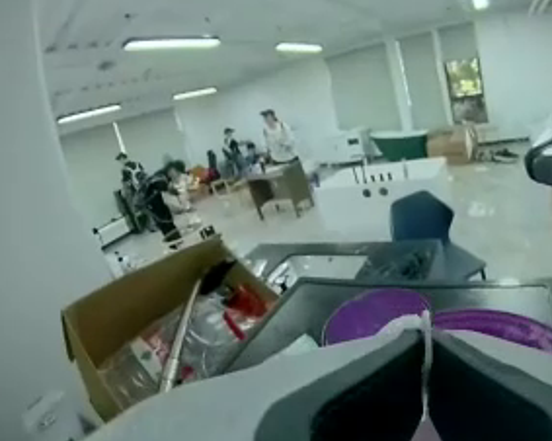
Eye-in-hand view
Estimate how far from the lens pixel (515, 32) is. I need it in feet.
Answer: 9.6 feet
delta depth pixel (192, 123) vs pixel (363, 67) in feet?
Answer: 4.3 feet
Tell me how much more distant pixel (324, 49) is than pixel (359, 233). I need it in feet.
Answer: 4.5 feet
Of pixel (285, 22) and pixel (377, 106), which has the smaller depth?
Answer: pixel (285, 22)
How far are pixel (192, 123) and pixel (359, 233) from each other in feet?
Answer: 13.4 feet
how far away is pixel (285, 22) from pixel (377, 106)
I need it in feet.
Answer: 6.6 feet
